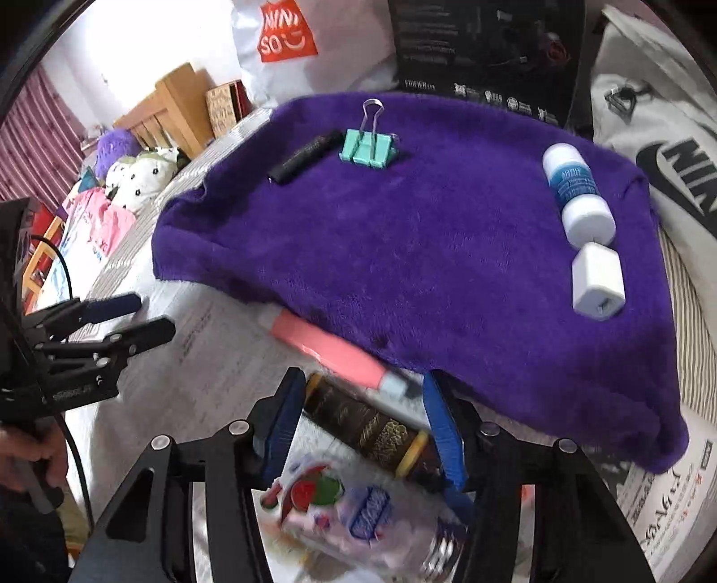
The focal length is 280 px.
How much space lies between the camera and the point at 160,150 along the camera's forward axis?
85.5 cm

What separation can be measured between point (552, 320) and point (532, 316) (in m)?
0.013

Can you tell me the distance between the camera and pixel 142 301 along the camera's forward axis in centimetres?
18.4

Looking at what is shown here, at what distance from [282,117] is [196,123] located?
2.075 feet

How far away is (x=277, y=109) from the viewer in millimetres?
231

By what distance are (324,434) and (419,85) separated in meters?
0.367

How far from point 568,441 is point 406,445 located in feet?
0.214

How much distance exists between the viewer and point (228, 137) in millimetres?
302

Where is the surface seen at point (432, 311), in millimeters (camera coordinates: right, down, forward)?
(34, 3, 135)

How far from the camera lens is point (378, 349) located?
0.124 metres

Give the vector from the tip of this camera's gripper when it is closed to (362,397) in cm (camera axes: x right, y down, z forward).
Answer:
(-0.2, 0.7, -0.3)

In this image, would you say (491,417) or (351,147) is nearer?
(491,417)

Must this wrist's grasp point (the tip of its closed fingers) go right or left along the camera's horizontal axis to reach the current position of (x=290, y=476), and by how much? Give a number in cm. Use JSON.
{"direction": "left", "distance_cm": 3.7}

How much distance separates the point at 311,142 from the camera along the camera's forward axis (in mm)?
211

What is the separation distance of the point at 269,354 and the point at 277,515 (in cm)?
8.8

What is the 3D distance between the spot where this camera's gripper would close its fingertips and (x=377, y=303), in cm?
4.0

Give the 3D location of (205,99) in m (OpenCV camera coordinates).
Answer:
(-0.464, -0.600, 0.532)

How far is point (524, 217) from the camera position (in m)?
0.151

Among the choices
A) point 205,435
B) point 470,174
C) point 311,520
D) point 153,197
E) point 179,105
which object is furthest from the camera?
point 153,197

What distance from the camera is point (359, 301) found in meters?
0.142

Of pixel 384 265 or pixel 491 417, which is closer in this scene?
pixel 491 417

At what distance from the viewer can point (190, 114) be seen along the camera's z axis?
52.9cm

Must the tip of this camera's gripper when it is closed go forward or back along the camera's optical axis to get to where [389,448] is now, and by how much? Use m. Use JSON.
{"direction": "back", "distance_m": 0.025}

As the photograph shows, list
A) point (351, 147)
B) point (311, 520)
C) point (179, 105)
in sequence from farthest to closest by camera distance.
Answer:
point (179, 105), point (351, 147), point (311, 520)

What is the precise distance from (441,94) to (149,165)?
1.048m

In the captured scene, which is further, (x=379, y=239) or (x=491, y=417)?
(x=379, y=239)

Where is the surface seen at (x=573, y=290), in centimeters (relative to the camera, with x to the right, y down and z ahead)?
(11.6, -0.9, 12.1)
